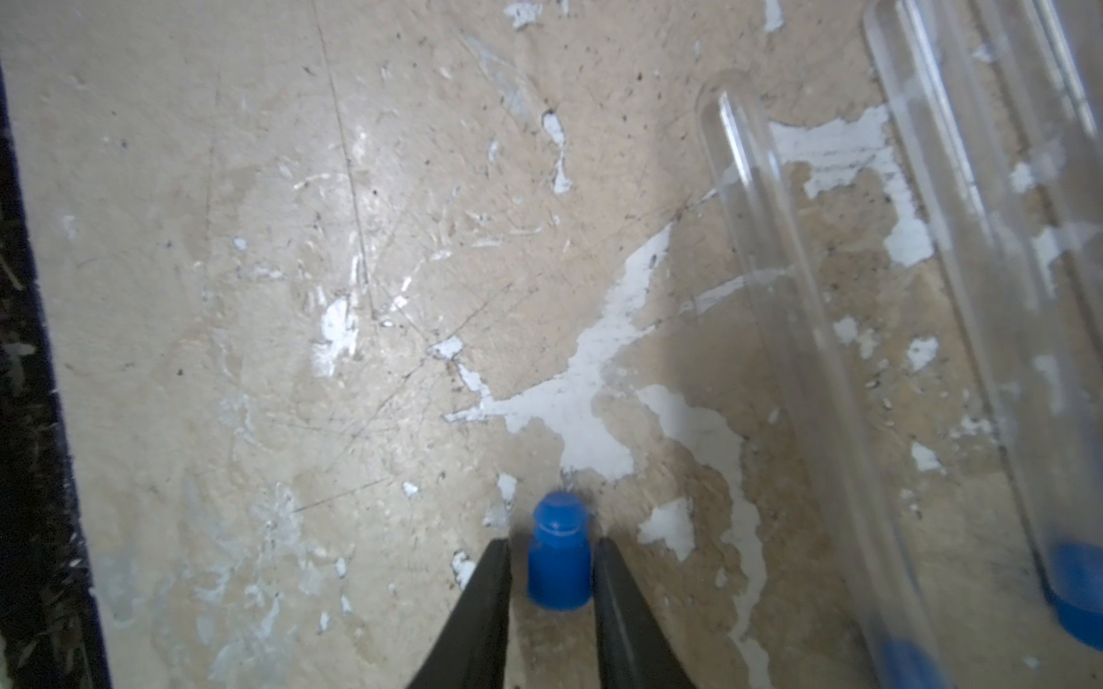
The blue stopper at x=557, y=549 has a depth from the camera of ninety millimetres.
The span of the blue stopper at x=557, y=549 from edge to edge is fifteen millimetres.
